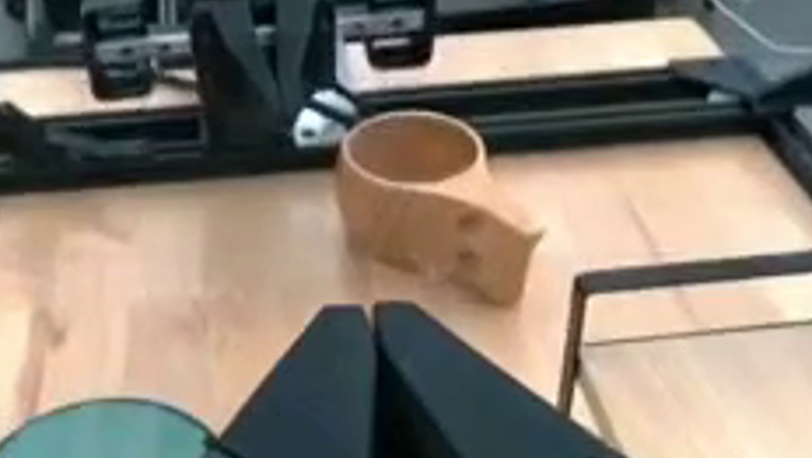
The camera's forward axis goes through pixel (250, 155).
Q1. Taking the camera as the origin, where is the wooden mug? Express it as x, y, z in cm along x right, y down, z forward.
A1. [10.3, 2.2, 65.1]

